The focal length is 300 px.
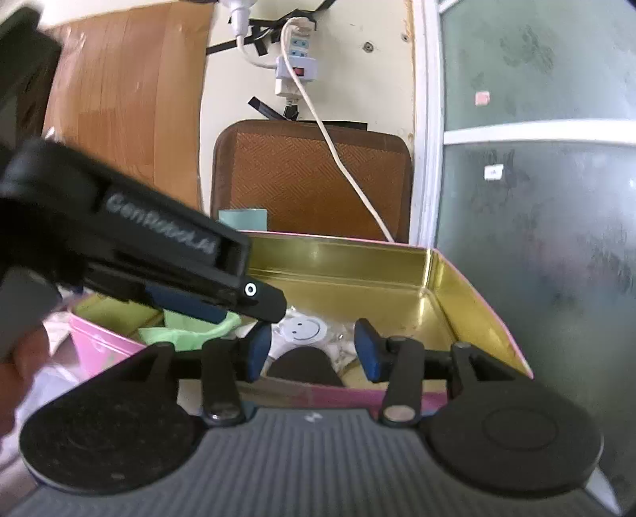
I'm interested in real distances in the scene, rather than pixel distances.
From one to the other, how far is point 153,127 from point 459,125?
20.53 inches

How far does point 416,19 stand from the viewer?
1.316 feet

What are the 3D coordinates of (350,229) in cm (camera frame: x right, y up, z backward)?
(5.3, 4.7, -48.4)

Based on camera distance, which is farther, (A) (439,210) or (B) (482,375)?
(A) (439,210)

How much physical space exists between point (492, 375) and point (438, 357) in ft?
0.060

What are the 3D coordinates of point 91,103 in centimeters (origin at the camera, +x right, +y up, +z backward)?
(-42.9, 29.5, -37.5)

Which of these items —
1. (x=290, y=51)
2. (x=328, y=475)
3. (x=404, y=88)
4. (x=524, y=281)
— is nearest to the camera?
(x=328, y=475)

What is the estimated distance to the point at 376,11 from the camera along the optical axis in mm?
395

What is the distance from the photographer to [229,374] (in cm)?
7.2

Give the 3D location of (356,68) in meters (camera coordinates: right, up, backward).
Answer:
(0.066, 0.328, -0.428)

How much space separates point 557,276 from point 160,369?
357mm

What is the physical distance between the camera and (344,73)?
429 mm

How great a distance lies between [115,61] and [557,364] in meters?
0.813

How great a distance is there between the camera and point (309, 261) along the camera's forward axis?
379mm

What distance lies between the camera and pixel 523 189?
0.300 meters

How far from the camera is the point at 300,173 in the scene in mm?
451

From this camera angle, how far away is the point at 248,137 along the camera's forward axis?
429 millimetres

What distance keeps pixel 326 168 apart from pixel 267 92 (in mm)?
167

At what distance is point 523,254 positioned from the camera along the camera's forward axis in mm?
305

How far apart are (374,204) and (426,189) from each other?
0.103 m

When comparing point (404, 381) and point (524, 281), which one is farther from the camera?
point (524, 281)

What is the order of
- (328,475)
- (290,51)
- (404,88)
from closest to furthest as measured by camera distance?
(328,475), (290,51), (404,88)
